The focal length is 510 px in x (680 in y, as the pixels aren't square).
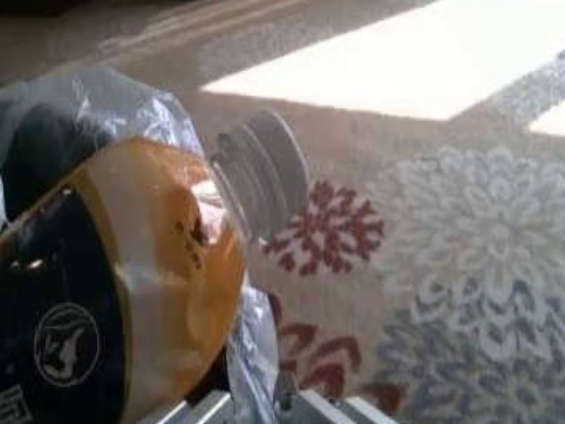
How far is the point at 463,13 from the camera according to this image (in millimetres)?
1553

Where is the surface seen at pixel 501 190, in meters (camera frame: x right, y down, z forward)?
(0.354, -0.026, 0.881)

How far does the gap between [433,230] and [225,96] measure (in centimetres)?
57.6

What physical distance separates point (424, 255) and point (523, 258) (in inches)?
5.24

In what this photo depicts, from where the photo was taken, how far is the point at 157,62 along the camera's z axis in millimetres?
1372

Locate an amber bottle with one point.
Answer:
[18,366]

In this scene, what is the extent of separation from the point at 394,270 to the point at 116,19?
1293 millimetres

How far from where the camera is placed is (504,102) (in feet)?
3.659

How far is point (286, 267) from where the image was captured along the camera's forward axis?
0.747 meters

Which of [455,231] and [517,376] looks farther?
[455,231]

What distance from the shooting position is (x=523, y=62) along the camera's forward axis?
1270 mm

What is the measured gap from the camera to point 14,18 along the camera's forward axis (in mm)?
1742

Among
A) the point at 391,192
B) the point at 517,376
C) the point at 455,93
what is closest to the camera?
the point at 517,376

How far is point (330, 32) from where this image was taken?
1.484m

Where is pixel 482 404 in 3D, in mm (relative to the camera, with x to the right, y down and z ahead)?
(215, 157, 581)

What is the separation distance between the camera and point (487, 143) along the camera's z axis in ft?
3.258

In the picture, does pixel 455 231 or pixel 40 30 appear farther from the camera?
pixel 40 30

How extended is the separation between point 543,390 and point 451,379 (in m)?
0.096
